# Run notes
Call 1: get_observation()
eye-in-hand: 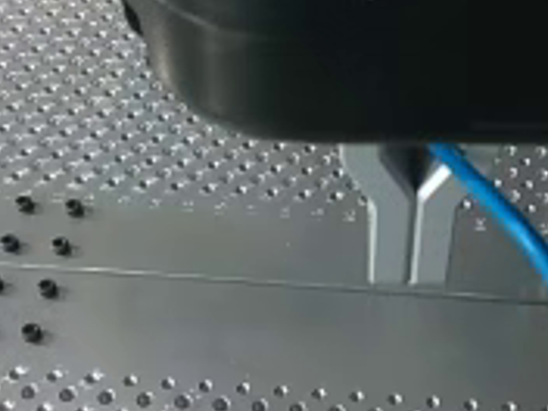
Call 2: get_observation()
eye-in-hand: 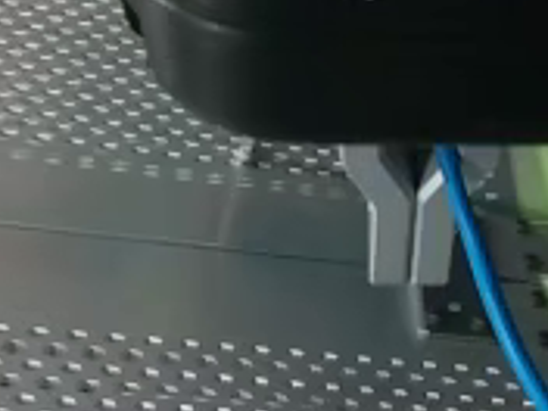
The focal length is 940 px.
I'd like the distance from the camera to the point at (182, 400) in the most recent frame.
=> Looks like 50.6 centimetres.
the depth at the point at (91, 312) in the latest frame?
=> Estimated at 53.0 centimetres.
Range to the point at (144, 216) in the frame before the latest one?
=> Estimated at 58.0 centimetres.
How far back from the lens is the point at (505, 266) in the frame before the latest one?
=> 54.6 centimetres.
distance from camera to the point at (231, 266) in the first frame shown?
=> Around 55.3 centimetres.
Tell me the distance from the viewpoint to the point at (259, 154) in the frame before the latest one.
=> Somewhere near 61.3 centimetres.
